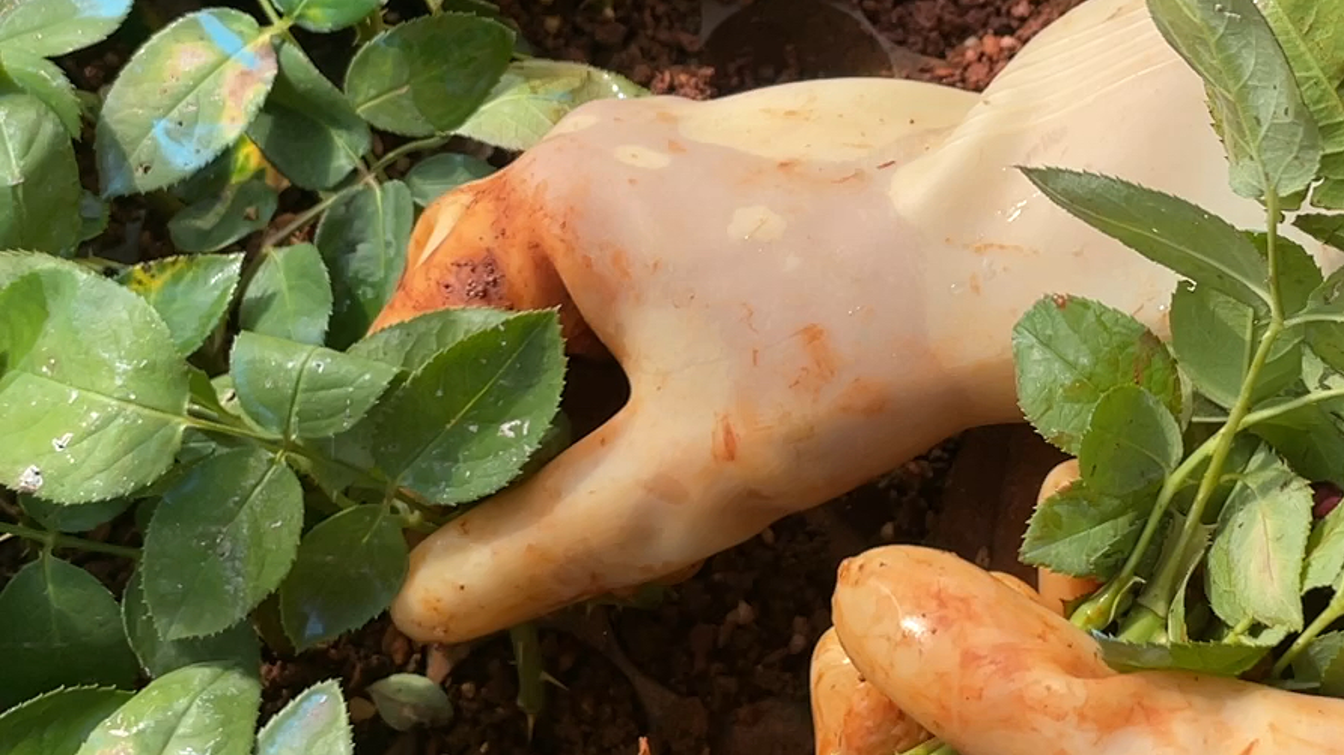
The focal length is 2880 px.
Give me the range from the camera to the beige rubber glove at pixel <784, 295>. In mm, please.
522 mm

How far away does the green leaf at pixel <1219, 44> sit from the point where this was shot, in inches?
15.4 in

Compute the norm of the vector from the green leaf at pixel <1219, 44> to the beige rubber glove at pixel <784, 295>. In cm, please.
15.0 cm

